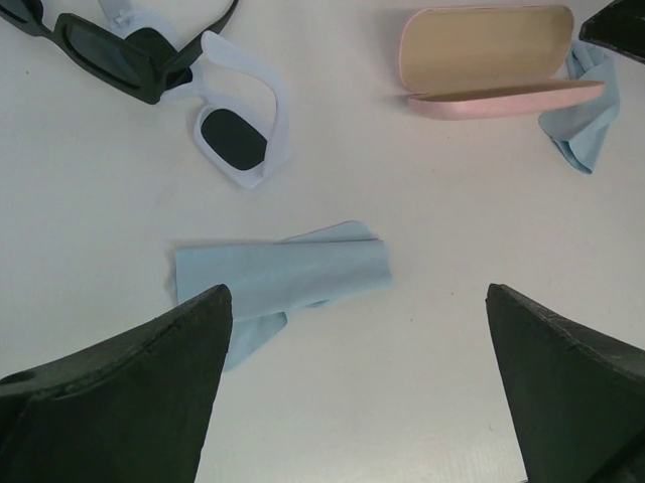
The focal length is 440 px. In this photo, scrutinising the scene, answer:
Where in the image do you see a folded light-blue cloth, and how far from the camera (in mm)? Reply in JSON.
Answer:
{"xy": [277, 272], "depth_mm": 291}

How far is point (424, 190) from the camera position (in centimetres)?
32.3

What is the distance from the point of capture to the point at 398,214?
315 millimetres

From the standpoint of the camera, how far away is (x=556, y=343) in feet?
0.302

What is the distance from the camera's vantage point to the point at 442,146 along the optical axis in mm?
335

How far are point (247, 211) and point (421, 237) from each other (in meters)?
0.125

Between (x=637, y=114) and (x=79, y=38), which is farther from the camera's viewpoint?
(x=637, y=114)

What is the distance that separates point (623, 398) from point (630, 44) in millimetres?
313

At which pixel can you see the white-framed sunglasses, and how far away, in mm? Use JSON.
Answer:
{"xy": [237, 136], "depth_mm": 305}

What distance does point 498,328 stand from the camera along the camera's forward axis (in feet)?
0.437

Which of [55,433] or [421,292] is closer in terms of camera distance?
[55,433]

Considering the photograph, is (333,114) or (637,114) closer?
(333,114)

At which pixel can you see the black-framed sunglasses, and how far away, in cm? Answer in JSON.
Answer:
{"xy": [101, 50], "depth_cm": 28.7}

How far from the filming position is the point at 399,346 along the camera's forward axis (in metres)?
0.292

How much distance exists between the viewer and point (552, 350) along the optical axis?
0.093 metres

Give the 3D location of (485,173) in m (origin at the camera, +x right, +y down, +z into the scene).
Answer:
(0.130, -0.054, 0.336)

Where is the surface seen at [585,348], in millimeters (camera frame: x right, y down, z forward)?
(53, 22, 83)

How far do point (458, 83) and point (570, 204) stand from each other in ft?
0.451

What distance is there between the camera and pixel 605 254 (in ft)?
1.104

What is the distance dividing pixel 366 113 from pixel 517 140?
0.131 m
